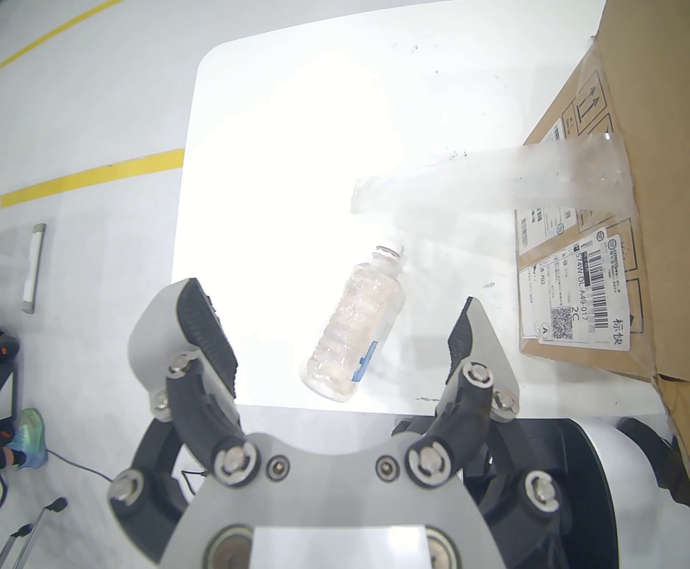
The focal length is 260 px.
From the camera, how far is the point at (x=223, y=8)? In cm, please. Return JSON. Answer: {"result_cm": 125.3}
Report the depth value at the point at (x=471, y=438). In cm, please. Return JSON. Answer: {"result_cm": 6.7}
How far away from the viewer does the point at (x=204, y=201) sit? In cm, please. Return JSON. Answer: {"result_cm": 38.6}
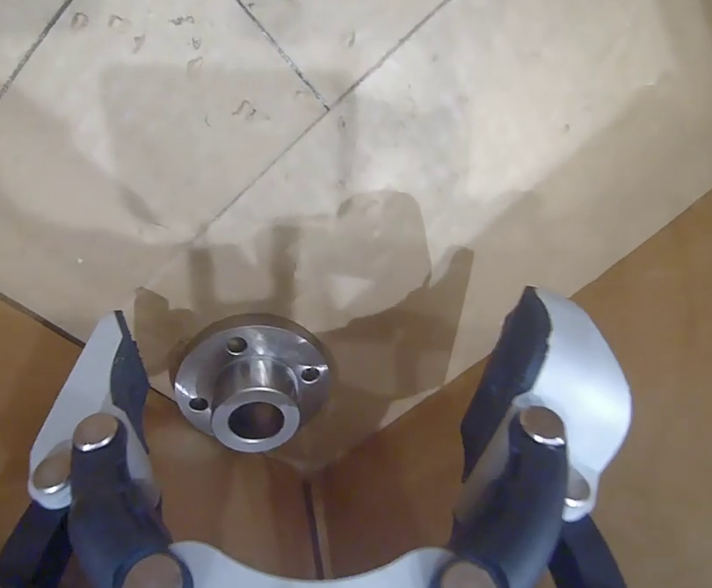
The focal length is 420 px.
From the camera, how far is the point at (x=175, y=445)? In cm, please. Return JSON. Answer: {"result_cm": 16.3}
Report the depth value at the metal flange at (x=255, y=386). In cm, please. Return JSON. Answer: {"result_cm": 15.8}
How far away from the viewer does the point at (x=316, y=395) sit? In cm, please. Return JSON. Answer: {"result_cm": 18.0}
